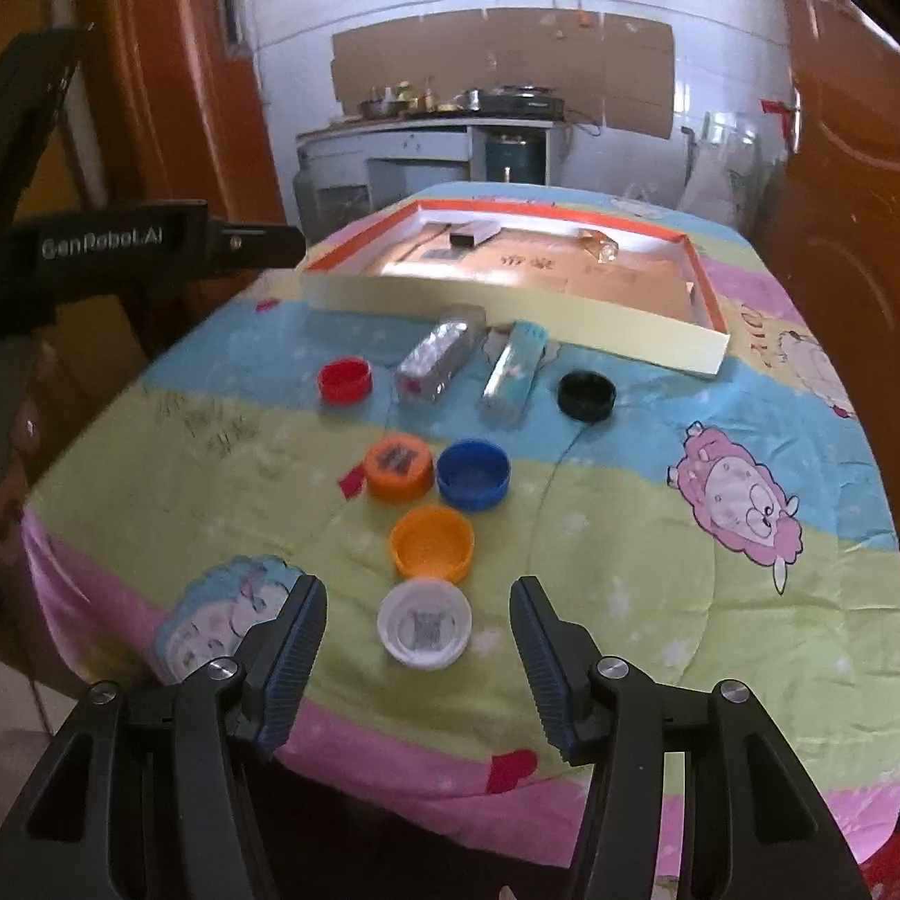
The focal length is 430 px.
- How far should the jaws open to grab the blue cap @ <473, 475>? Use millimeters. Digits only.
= 31
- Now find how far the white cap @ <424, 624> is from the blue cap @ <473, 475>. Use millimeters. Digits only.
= 69
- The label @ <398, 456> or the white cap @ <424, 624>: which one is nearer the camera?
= white cap
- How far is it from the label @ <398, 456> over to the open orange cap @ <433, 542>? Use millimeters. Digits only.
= 42
